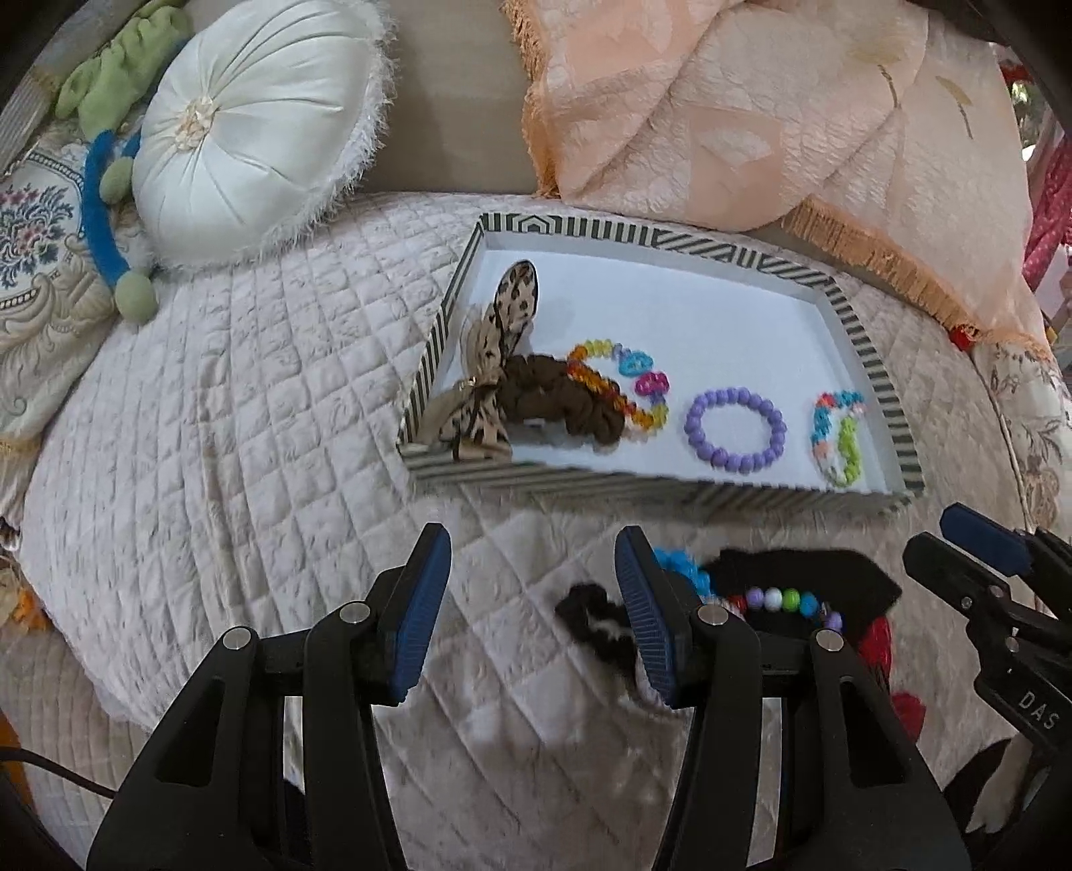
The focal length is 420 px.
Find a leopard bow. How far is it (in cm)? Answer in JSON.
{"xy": [463, 419], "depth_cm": 18.0}
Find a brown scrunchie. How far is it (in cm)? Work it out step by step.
Position in the image: (537, 388)
Edge pixels: (501, 382), (617, 410)
Size in pixels = sqrt((617 - 501)^2 + (410 - 382)^2) = 119 px
Real size ≈ 6.4 cm
Distance = focal length * real size / size in pixels = 420 * 6.4 / 119 = 22.6 cm
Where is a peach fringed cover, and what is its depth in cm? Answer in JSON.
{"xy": [716, 146], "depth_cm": 30.6}
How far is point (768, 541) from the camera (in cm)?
20.0
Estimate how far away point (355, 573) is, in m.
0.187
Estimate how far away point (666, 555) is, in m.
0.194
